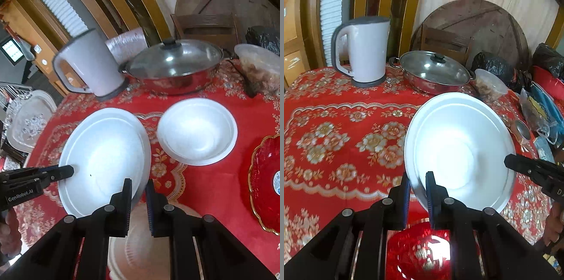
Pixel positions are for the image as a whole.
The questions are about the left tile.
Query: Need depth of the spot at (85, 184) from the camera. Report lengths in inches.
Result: 7.2in from the camera.
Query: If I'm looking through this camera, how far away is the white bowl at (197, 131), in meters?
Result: The camera is 0.234m from the white bowl at (197, 131).
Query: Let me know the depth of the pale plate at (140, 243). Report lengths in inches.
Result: Estimated at 6.5in.
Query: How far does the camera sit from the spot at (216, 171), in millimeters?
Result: Estimated at 186mm.
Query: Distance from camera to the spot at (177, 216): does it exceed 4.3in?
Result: no
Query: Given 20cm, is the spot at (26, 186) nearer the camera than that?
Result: yes
